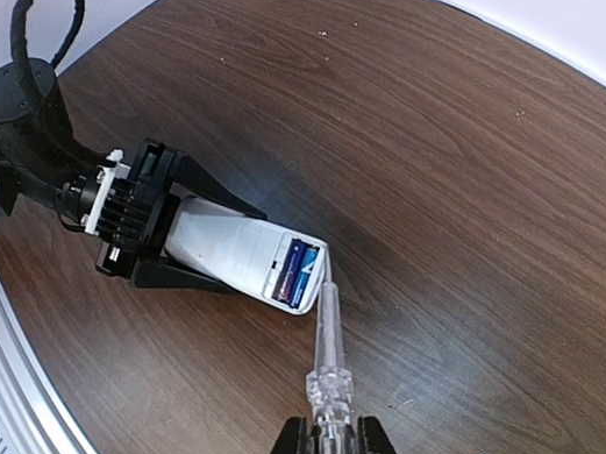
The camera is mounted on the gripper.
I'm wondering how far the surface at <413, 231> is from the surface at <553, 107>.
9.8 inches
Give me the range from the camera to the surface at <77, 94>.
20.5 inches
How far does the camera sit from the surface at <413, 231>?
13.7 inches
